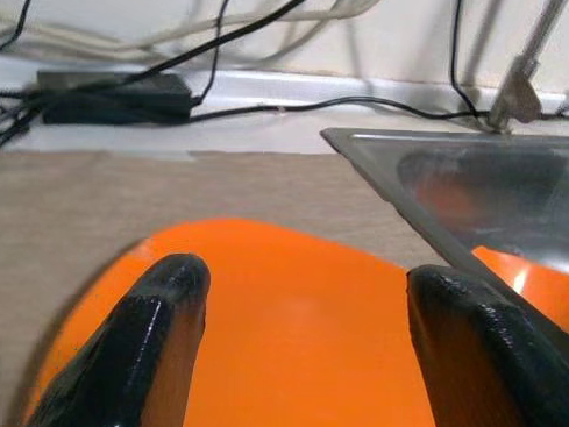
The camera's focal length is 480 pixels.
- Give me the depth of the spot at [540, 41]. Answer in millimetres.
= 557
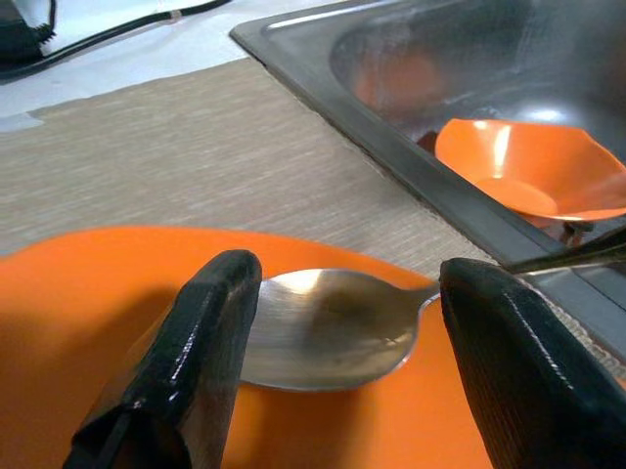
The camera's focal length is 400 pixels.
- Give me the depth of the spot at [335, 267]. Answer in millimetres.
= 144
